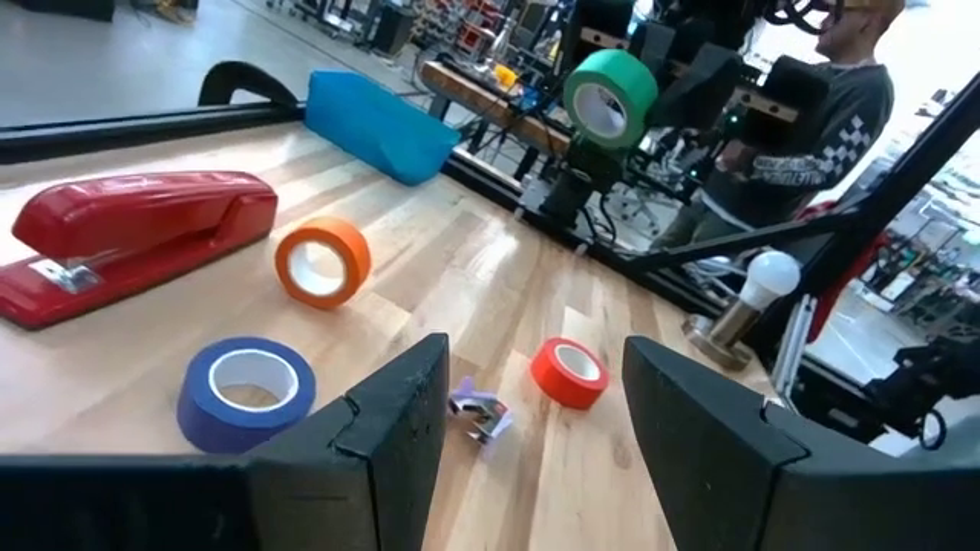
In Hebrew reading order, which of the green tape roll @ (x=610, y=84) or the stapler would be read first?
the green tape roll
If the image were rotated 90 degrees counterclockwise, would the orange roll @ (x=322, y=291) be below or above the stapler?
above
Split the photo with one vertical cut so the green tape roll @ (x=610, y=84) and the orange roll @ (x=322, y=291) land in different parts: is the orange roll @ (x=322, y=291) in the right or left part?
left
